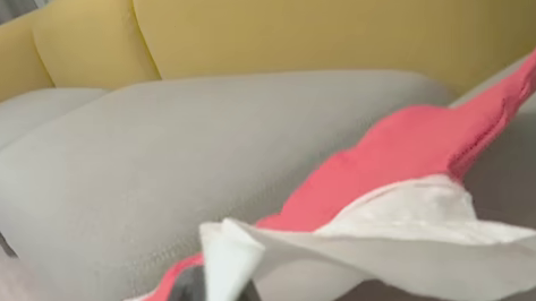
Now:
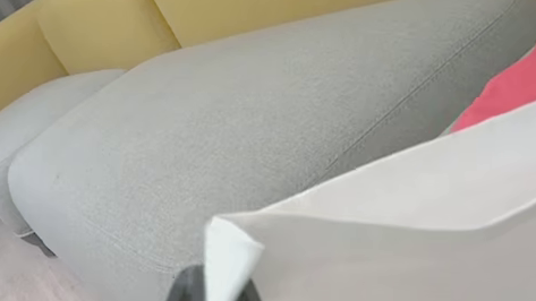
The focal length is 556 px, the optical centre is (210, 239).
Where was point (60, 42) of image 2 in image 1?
[51, 55]
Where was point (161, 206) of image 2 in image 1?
[109, 215]
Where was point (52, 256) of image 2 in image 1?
[12, 255]
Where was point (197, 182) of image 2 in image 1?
[142, 199]
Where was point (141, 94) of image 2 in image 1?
[113, 117]
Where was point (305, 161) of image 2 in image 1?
[230, 193]
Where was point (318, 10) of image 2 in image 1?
[279, 67]
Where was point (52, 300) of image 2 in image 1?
[6, 296]
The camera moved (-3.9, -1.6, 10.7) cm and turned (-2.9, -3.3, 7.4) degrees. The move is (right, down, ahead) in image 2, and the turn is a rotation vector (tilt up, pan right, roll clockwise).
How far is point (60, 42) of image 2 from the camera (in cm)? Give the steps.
In image 1: (51, 55)
Lens distortion: small
Corrected for the turn = (51, 55) rotated by (2.9, 3.3, -7.4) degrees = (59, 47)
Shift in y = 47 − 42 = 5 px, too small to triangulate
Estimated depth ≈ 230.8 cm
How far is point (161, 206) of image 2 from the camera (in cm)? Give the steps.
In image 1: (109, 215)
Lens distortion: small
Corrected for the turn = (109, 215) rotated by (2.9, 3.3, -7.4) degrees = (137, 198)
Shift in x = 137 − 161 = -24 px
Pixels from centre = 137 − 210 = -73 px
Depth = (focal length × move right − pixels from centre × move ahead) / shift = (556 × (-3.9) − (-73) × 10.7) / (-24) = (-2168.4 − (-781.1)) / (-24) = -1387.3 / (-24) = 57.8 cm
